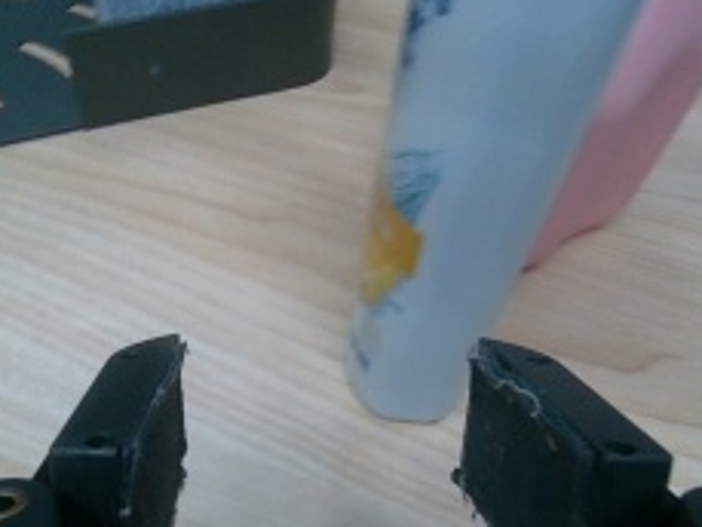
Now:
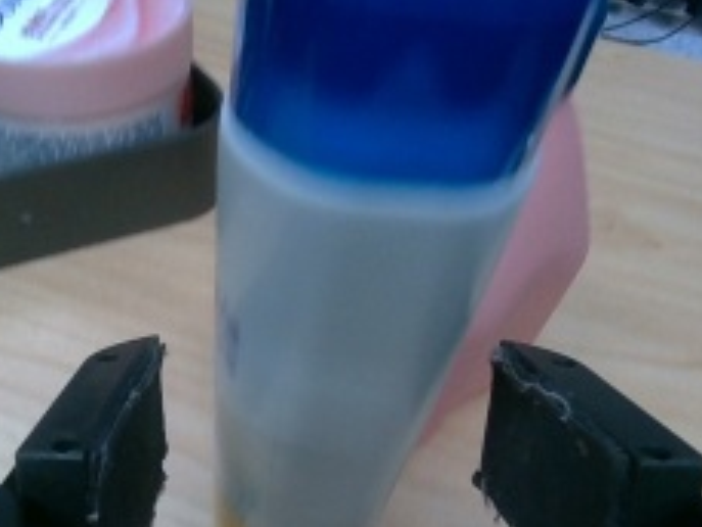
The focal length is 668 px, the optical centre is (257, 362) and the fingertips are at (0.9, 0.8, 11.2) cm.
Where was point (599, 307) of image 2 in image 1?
out of view
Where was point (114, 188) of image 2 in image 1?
[237, 42]
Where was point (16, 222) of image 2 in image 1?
[147, 73]
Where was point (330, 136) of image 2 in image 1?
out of view
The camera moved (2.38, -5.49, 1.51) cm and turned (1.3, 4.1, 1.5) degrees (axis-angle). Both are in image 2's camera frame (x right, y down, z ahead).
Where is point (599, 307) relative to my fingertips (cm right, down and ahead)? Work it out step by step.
Match in image 1: out of view, so can't triangulate
Depth by eye ≈ 26.0 cm
Right of the camera = (x - centre x) * depth / focal length = (599 - 257) * 26.0 / 668 = 13.3 cm
Down from the camera = (y - centre y) * depth / focal length = (307 - 362) * 26.0 / 668 = -2.1 cm
Offset = (right, down, depth) - fingertips = (13.3, -2.1, 26.0) - (0.9, 0.8, 11.2) = (12.4, -2.9, 14.8) cm
Between the fingers? no
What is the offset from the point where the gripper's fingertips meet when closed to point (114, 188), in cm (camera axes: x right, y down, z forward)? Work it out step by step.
Match in image 1: (237, 42)
Lens distortion: small
Without the rotation = (237, 42) rotated by (-1.3, -4.1, -1.5) degrees = (181, 60)
Shift in y = 60 - 188 = -128 px
Pixels from centre = 60 - 362 = -302 px
Depth = (focal length * move down - pixels from centre * move ahead) / shift = (668 * (-5.49) - (-302) * 1.51) / (-128) = (-3667.32 - (-456.02)) / (-128) = -3211.3 / (-128) = 25.1 cm
Right of the camera = (x - centre x) * depth / focal length = (114 - 257) * 25.1 / 668 = -5.4 cm
Down from the camera = (y - centre y) * depth / focal length = (188 - 362) * 25.1 / 668 = -6.5 cm
Offset = (right, down, depth) - fingertips = (-5.4, -6.5, 25.1) - (0.9, 0.8, 11.2) = (-6.3, -7.3, 13.9) cm
Between the fingers? no
